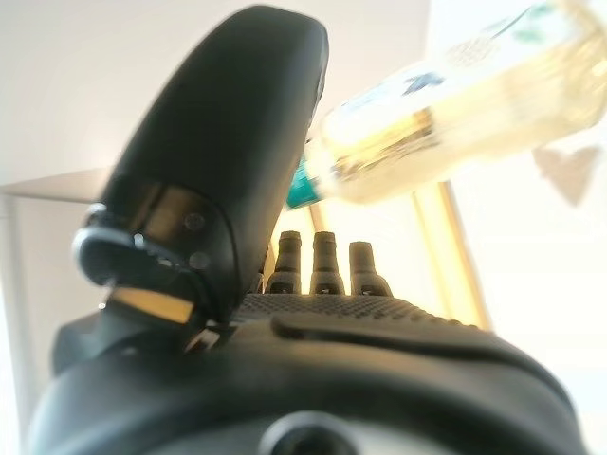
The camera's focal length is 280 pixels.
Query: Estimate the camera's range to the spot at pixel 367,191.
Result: 0.172 m
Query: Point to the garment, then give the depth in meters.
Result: can't see any garment
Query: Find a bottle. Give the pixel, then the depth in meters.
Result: 454,114, 0.142 m
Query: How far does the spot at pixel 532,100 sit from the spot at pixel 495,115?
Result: 0.015 m
